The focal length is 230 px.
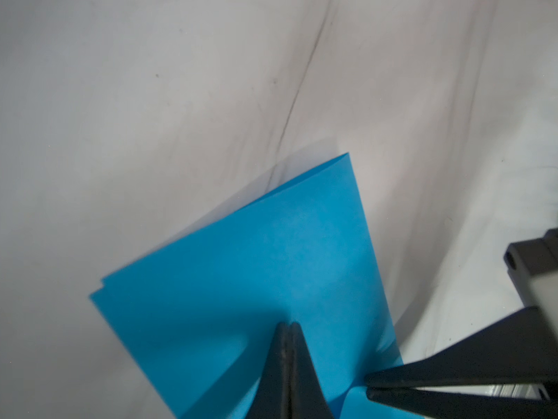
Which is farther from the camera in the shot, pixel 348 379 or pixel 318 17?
pixel 348 379

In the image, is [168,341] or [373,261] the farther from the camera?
[373,261]

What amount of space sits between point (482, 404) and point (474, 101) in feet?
0.55

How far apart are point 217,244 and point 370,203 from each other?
77 mm

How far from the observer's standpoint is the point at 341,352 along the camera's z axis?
0.377 ft

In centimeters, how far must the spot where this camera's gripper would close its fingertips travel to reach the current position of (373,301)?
5.5

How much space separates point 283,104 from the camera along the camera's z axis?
90 millimetres

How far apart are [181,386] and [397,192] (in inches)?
4.90

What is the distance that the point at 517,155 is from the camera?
0.648 ft

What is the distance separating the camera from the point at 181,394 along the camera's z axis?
8.2cm

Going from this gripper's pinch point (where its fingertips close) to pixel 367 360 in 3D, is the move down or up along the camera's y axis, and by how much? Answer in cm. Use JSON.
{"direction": "down", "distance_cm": 2.6}

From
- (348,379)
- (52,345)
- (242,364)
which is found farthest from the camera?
(348,379)

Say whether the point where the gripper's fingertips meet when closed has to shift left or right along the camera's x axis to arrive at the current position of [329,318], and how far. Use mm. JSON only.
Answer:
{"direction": "right", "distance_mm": 21}

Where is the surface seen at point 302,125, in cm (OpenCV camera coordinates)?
(1.0, -3.2, 9.5)

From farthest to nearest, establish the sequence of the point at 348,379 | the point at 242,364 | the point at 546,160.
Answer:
the point at 546,160
the point at 348,379
the point at 242,364

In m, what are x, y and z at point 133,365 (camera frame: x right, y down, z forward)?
(-0.045, 0.045, 0.075)

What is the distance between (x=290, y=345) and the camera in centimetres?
8.0

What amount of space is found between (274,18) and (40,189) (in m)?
0.09

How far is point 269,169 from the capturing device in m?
0.09

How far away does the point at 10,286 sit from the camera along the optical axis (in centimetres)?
6.1

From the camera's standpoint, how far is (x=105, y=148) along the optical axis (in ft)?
0.22

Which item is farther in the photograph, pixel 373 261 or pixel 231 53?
pixel 373 261

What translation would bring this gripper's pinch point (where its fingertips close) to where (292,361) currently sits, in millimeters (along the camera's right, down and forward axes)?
(1, -5, -22)

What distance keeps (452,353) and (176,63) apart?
14.4 centimetres

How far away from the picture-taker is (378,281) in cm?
12.3

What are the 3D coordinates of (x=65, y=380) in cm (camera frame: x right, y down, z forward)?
(-5.8, 4.4, 6.7)

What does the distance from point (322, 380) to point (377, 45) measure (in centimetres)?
15.2
